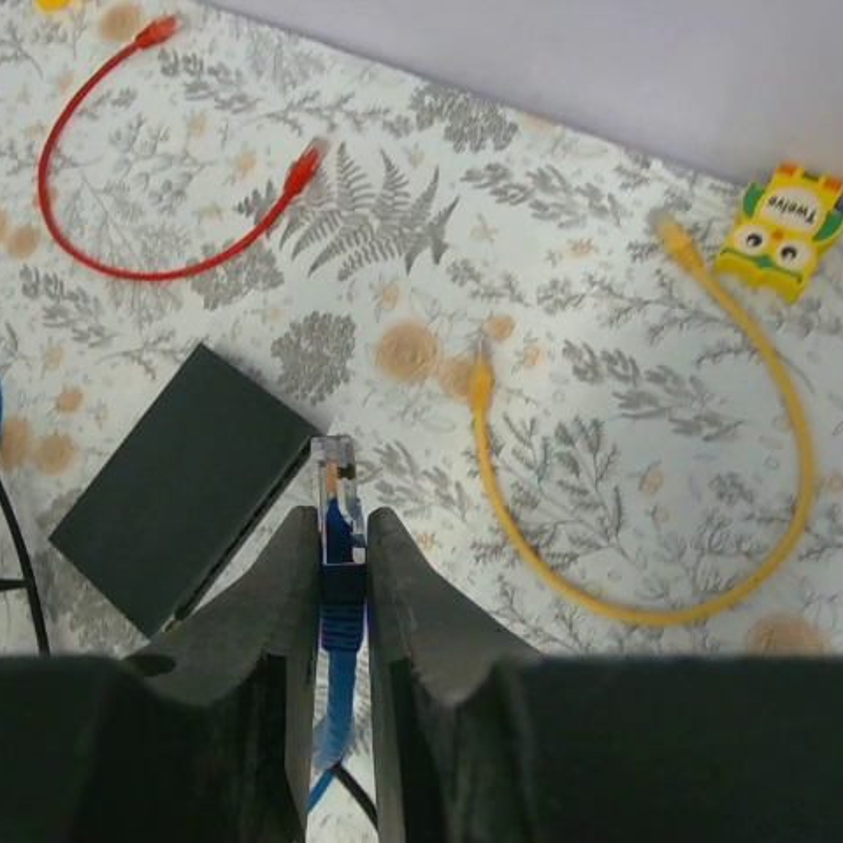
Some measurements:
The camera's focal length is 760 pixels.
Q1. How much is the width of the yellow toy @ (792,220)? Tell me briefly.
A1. In reality, the yellow toy @ (792,220) is 4.9 cm wide.

